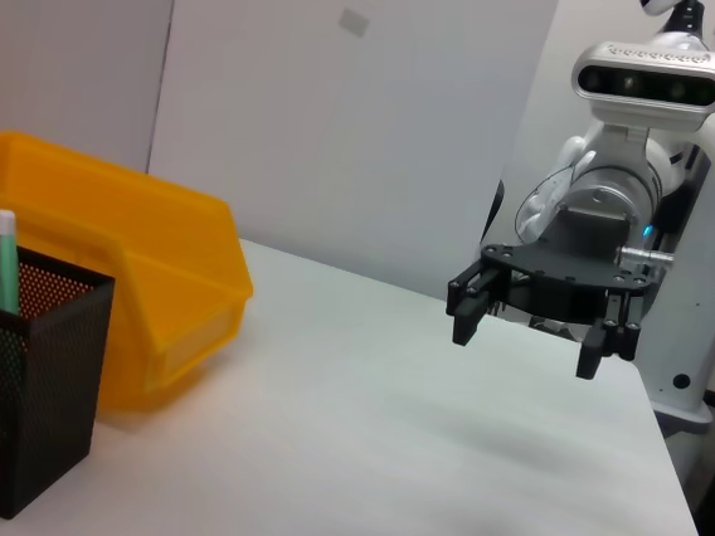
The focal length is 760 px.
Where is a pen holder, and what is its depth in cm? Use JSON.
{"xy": [32, 379], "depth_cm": 35.5}
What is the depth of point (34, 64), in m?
0.64
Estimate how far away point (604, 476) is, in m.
0.58
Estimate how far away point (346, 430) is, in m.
0.54
